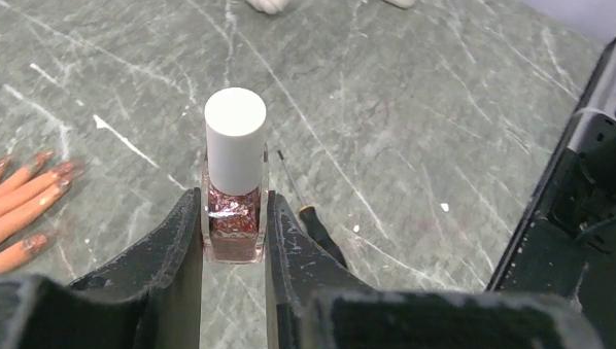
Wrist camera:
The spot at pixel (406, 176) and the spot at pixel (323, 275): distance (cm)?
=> Around 44.2 cm
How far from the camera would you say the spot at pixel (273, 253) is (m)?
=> Around 0.101 m
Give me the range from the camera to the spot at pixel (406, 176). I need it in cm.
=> Around 51.4 cm
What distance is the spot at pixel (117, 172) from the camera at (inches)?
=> Around 17.3 in
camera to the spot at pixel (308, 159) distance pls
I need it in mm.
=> Around 498 mm
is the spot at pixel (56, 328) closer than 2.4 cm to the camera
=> Nope
